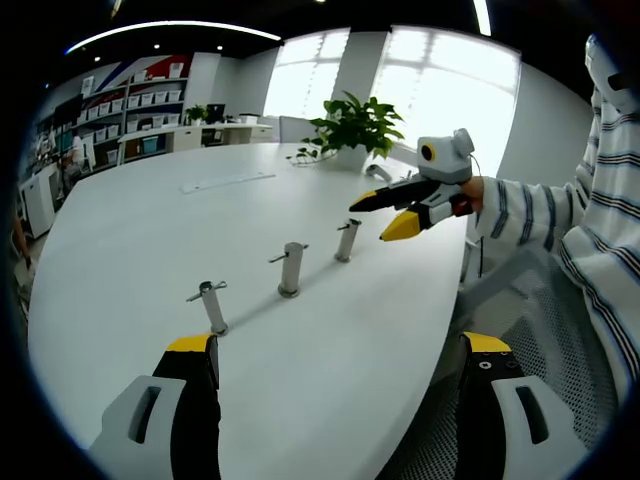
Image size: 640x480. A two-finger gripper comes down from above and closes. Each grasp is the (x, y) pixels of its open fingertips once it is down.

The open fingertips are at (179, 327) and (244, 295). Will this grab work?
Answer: Yes

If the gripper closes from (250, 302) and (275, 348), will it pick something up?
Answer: No

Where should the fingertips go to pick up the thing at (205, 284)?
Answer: [[199, 302], [226, 317]]

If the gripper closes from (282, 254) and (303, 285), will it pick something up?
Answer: Yes

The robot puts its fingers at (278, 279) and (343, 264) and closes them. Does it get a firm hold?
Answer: No

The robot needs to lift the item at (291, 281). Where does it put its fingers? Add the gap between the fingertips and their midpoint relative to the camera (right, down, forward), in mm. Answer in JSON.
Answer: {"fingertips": [[280, 253], [302, 287]], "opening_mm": 59, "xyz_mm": [-49, 27, 232]}

